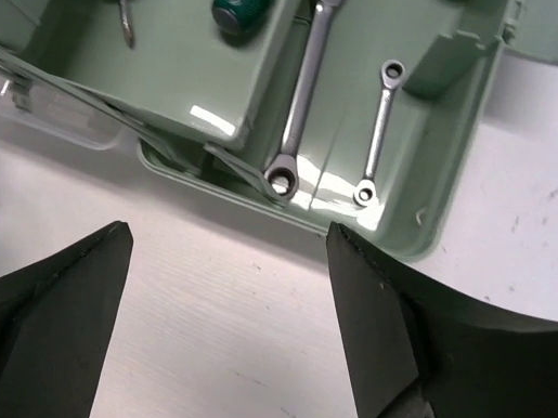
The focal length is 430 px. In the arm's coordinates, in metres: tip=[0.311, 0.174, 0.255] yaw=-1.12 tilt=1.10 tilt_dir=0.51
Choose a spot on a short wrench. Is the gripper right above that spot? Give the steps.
Short wrench: at (380, 131)
Going straight down, the gripper lands at: (269, 259)
Gap right in the image ≈ 0.102 m
Gap up in the image ≈ 0.115 m
Image right, in the arm's axes = (cos(yaw), sin(yaw)) = (cos(-1.12), sin(-1.12)) = (0.436, -0.900)
Image up, in the arm's axes = (-sin(yaw), cos(yaw)) = (0.900, 0.436)
Move = gap right × image right + gap up × image up = 0.102 × (0.436, -0.900) + 0.115 × (0.900, 0.436) = (0.148, -0.042) m
Goal = tip + move = (0.311, 0.174) + (0.148, -0.042) = (0.459, 0.132) m
Length of the move = √(0.148² + (-0.042)²) = 0.154 m
Lined up (within 0.02 m)? 0.154 ≥ 0.02, so no
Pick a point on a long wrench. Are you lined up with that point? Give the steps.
Long wrench: at (307, 83)
Going straight down, the gripper lands at: (269, 259)
Gap right in the image ≈ 0.036 m
Gap up in the image ≈ 0.159 m
Image right, in the arm's axes = (cos(yaw), sin(yaw)) = (cos(-1.12), sin(-1.12)) = (0.436, -0.900)
Image up, in the arm's axes = (-sin(yaw), cos(yaw)) = (0.900, 0.436)
Move = gap right × image right + gap up × image up = 0.036 × (0.436, -0.900) + 0.159 × (0.900, 0.436) = (0.159, 0.037) m
Goal = tip + move = (0.311, 0.174) + (0.159, 0.037) = (0.470, 0.211) m
Length of the move = √(0.159² + 0.037²) = 0.163 m
Lined up (within 0.02 m)? 0.163 ≥ 0.02, so no
